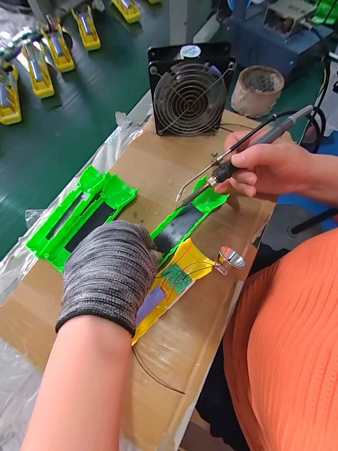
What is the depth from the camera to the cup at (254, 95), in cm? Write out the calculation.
Edge pixels: (266, 66), (247, 117)
Actual span across the view ≈ 10.9 cm
Apparent span = √((266 − 247)² + (117 − 66)²) = 54 px
Focal length ≈ 180 px
Depth = focal length × actual span ÷ apparent span = 180 × 10.9 ÷ 54 = 36.3 cm
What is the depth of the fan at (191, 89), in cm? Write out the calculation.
Edge pixels: (191, 44), (191, 135)
Actual span across the view ≈ 15.2 cm
Apparent span = 135 − 44 = 91 px
Depth = focal length × actual span ÷ apparent span = 180 × 15.2 ÷ 91 = 30.1 cm
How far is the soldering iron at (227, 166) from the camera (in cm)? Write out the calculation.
Edge pixels: (176, 209), (307, 105)
Actual span across the view ≈ 22.1 cm
Apparent span = √((307 − 176)² + (209 − 105)²) = 167 px
Depth = focal length × actual span ÷ apparent span = 180 × 22.1 ÷ 167 = 23.8 cm
